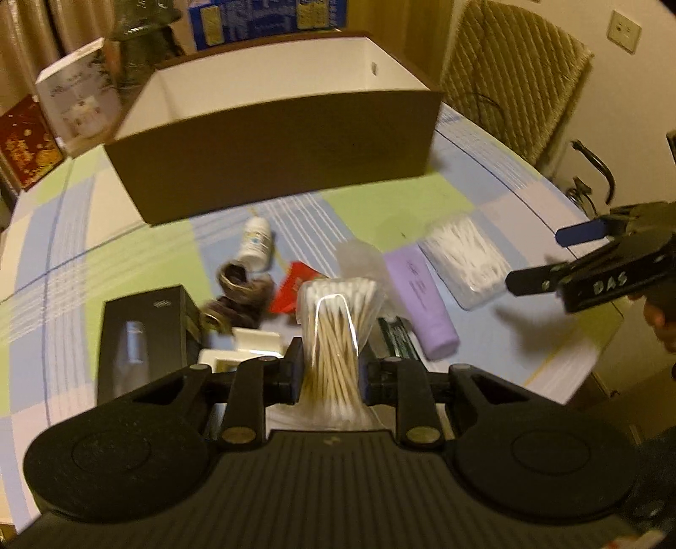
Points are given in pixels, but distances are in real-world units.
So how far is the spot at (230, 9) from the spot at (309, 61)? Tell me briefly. They're about 17.7 centimetres apart.
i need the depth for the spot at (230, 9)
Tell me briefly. Around 37.2 centimetres.
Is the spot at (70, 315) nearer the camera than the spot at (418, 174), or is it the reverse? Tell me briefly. It looks like the spot at (70, 315) is nearer.
